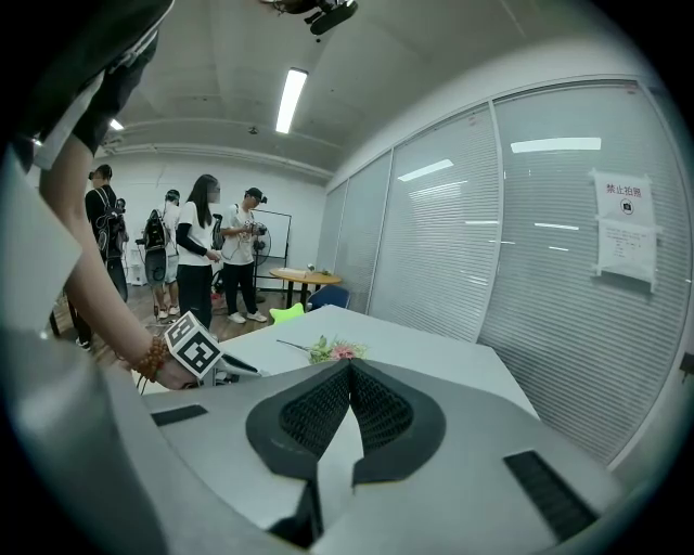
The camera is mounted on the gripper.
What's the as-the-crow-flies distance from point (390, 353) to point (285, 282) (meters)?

3.39 m

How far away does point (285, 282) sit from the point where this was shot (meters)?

3.57 m

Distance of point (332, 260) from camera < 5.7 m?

yep

